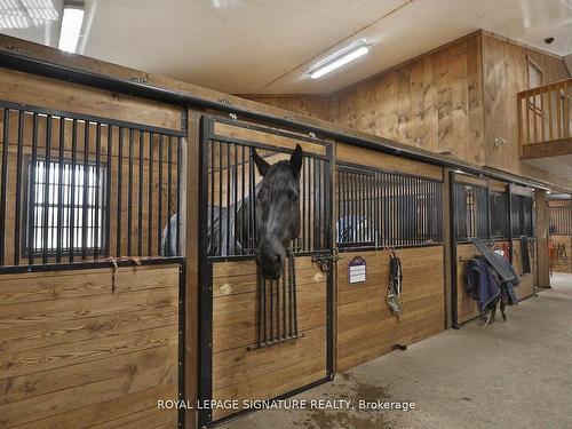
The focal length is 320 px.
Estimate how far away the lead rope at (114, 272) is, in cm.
156.2
